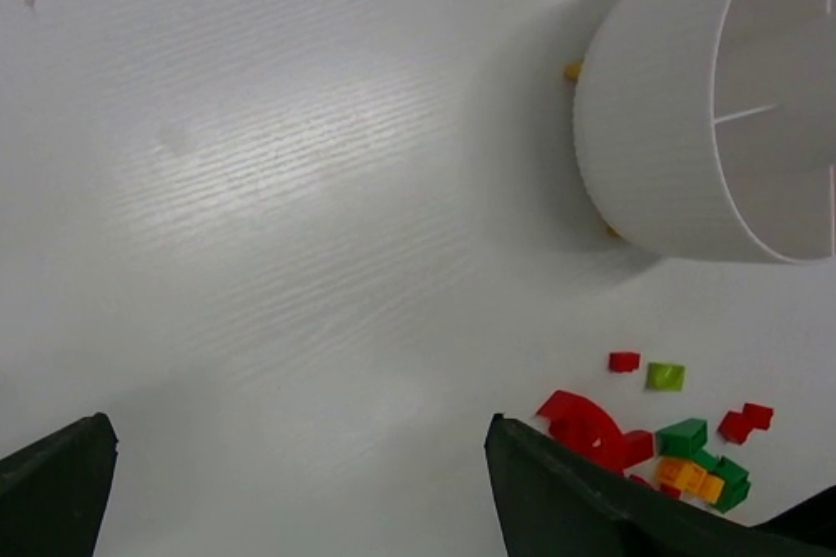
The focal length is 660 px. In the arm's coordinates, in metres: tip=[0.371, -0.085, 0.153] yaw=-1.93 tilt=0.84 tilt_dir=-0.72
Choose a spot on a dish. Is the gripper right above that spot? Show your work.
Dish: at (654, 134)
Going straight down, the gripper lands at: (189, 363)
Error right in the image ≈ 0.191 m
Error up in the image ≈ 0.097 m
Image right, in the arm's axes = (cos(yaw), sin(yaw)) = (cos(-1.93), sin(-1.93)) = (-0.352, -0.936)
Image up, in the arm's axes = (-sin(yaw), cos(yaw)) = (0.936, -0.352)
Move = error right × image right + error up × image up = 0.191 × (-0.352, -0.936) + 0.097 × (0.936, -0.352) = (0.024, -0.213) m
Target = tip + move = (0.371, -0.085) + (0.024, -0.213) = (0.395, -0.298) m
Length of the move = √(0.024² + (-0.213)²) = 0.214 m
Lined up (within 0.02 m)? 0.214 ≥ 0.02, so no
